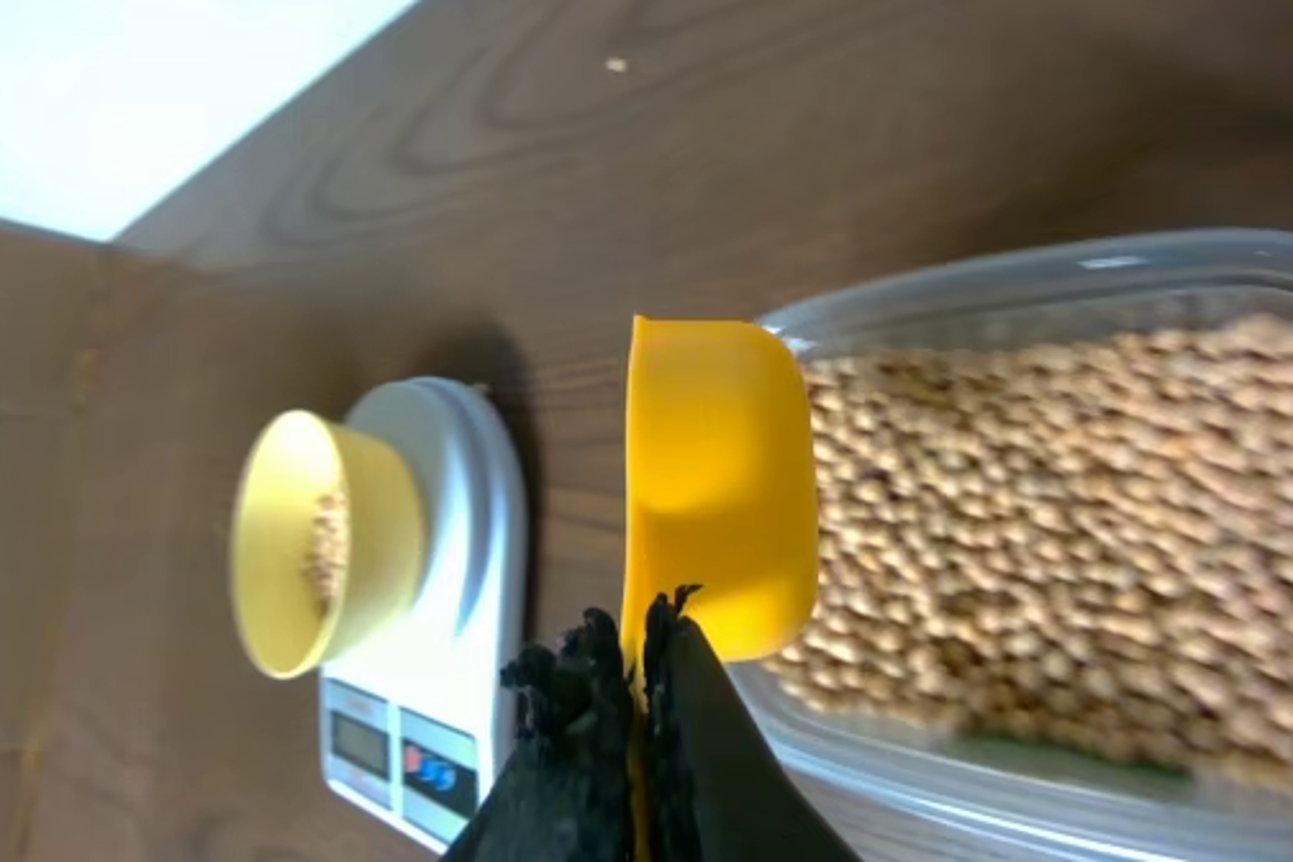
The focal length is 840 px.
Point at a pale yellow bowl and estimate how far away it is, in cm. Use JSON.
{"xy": [291, 447], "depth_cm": 41.1}
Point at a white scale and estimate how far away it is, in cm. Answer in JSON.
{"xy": [416, 704], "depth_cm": 39.7}
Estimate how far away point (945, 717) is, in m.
0.191
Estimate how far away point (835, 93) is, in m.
0.301
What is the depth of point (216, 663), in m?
0.620
